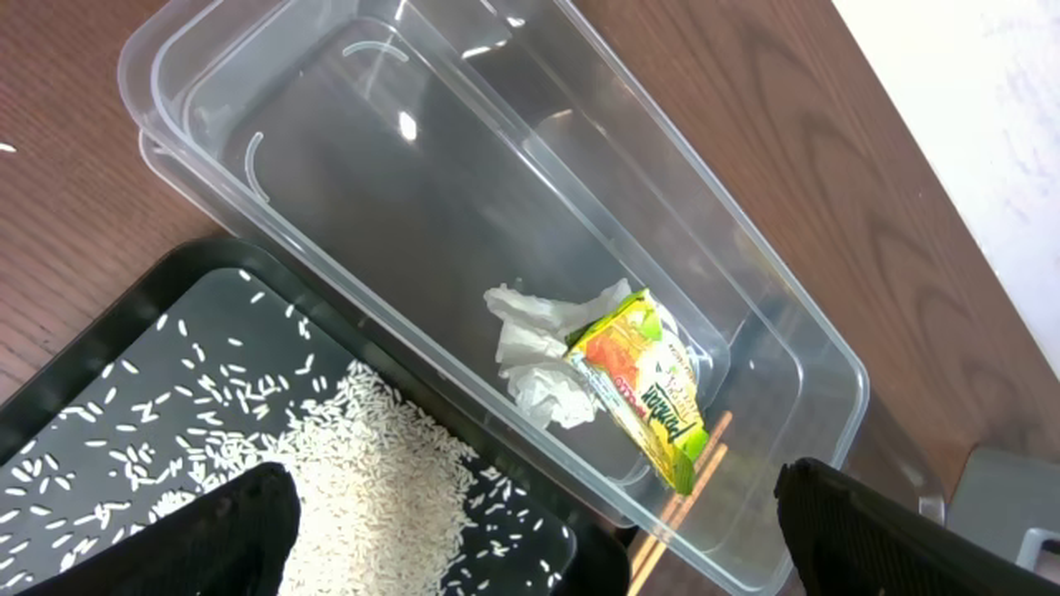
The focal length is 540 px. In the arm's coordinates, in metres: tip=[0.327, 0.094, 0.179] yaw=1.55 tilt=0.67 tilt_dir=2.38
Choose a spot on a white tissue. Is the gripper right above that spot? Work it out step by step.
White tissue: pixel (539, 320)
Where the gripper would land: (351, 375)
Error right in the image ≈ 0.088 m
Error up in the image ≈ 0.026 m
Image right, in the arm's axes = (cos(yaw), sin(yaw)) = (cos(1.55), sin(1.55)) = (0.021, 1.000)
Image up, in the arm's axes = (-sin(yaw), cos(yaw)) = (-1.000, 0.021)
Move = error right × image right + error up × image up = 0.088 × (0.021, 1.000) + 0.026 × (-1.000, 0.021) = (-0.024, 0.089) m
New position = tip + move = (0.327, 0.094) + (-0.024, 0.089) = (0.303, 0.183) m
Length of the move = √((-0.024)² + 0.089²) = 0.092 m
Lined up (within 0.02 m)? 0.092 ≥ 0.02, so no
